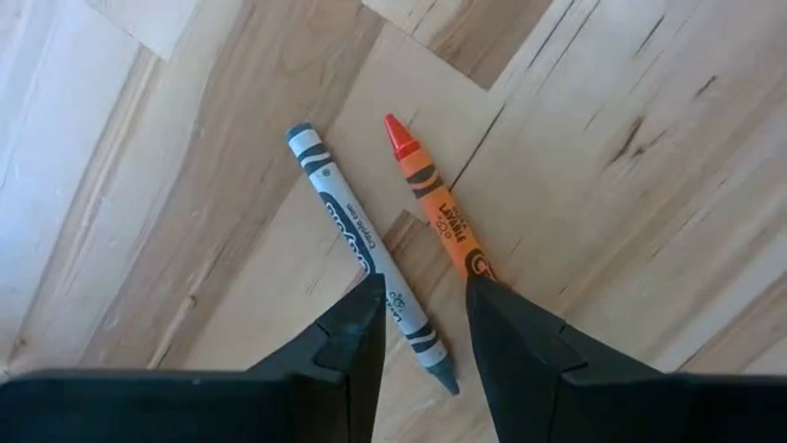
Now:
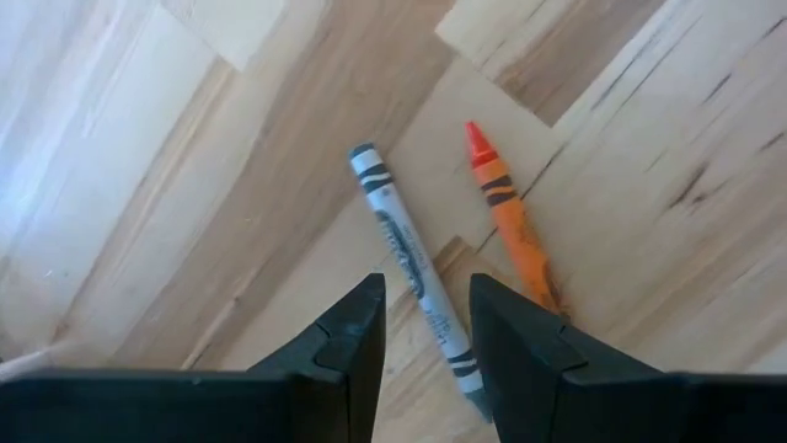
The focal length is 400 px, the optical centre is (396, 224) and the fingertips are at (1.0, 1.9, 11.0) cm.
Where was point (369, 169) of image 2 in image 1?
[307, 150]
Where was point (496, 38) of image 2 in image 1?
[425, 0]
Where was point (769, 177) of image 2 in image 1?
[705, 122]
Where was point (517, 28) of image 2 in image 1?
out of view
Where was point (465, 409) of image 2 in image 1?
[429, 382]
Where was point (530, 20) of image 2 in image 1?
out of view
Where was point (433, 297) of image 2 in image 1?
[385, 275]
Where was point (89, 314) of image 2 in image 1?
[44, 327]
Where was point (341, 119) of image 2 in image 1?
[275, 100]
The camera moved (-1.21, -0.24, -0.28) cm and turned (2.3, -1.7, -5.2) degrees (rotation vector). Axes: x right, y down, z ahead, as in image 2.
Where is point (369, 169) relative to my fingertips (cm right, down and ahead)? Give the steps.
Same point in image 1: (307, 150)
Lens distortion: small
Without the rotation = (307, 150) rotated by (-2.3, 1.7, 5.2) degrees = (326, 160)
Disparity in x = 326 - 369 = -43 px
Pixels from centre = 326 - 396 = -70 px
Depth = (focal length * move right - pixels from centre * move ahead) / disparity = (400 * (-1.21) - (-70) * (-0.28)) / (-43) = (-484 - 19.6) / (-43) = -503.6 / (-43) = 11.7 cm
Right of the camera = (x - centre x) * depth / focal length = (369 - 396) * 11.7 / 400 = -0.8 cm
Down from the camera = (y - centre y) * depth / focal length = (169 - 224) * 11.7 / 400 = -1.6 cm
From the fingertips = (right, down, depth) - fingertips = (-0.8, -1.6, 11.7) - (1.0, 1.9, 11.0) = (-1.8, -3.5, 0.7) cm
Would closing now pinch that exact spot? no
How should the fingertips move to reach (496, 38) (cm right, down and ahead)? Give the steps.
Same point in image 1: (425, 0)
Lens distortion: small
Without the rotation = (425, 0) rotated by (-2.3, 1.7, 5.2) degrees = (455, 24)
Disparity in x = 455 - 496 = -41 px
Pixels from centre = 455 - 396 = 59 px
Depth = (focal length * move right - pixels from centre * move ahead) / disparity = (400 * (-1.21) - 59 * (-0.28)) / (-41) = (-484 - (-16.52)) / (-41) = -467.48 / (-41) = 11.4 cm
Right of the camera = (x - centre x) * depth / focal length = (496 - 396) * 11.4 / 400 = 2.9 cm
Down from the camera = (y - centre y) * depth / focal length = (38 - 224) * 11.4 / 400 = -5.3 cm
From the fingertips = (right, down, depth) - fingertips = (2.9, -5.3, 11.4) - (1.0, 1.9, 11.0) = (1.9, -7.2, 0.4) cm
Would closing now pinch that exact spot? no
